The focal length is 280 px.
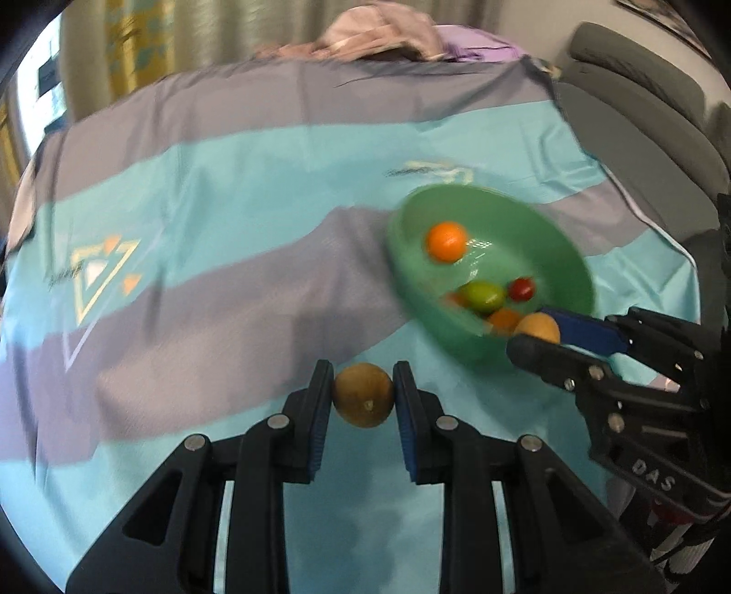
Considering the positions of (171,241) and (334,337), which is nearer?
(334,337)

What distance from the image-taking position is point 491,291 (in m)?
0.248

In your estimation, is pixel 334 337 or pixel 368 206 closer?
pixel 334 337

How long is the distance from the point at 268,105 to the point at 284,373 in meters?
0.415

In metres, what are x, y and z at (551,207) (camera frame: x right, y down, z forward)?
(0.394, -0.195, 0.482)

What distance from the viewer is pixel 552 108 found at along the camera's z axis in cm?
43.6

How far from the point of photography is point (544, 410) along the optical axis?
19.7 centimetres

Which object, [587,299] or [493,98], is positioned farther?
[493,98]

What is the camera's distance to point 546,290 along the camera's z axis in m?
0.273

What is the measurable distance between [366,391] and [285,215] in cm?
28.4

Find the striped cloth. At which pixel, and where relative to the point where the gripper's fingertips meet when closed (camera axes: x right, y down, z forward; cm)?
(205,220), offset (-20.4, -13.5, 17.4)

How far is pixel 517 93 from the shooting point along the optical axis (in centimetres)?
44.3

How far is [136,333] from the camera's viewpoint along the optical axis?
0.187 m

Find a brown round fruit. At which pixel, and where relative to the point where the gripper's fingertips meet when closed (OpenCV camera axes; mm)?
[363, 400], offset (-1, 4, -27)

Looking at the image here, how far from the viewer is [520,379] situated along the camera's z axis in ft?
0.709

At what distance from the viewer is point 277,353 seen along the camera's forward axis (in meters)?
0.209

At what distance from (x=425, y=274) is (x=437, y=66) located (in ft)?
1.449

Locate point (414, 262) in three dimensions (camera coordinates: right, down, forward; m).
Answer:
(0.049, -0.037, 0.283)

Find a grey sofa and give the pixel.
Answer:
[640, 104]

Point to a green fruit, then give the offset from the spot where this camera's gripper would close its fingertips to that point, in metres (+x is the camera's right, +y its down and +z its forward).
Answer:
(482, 295), offset (0.110, -0.038, 0.119)

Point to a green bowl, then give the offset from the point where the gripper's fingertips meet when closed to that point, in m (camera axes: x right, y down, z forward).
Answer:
(562, 246), offset (0.215, -0.092, 0.120)

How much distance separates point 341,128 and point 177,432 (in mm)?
494
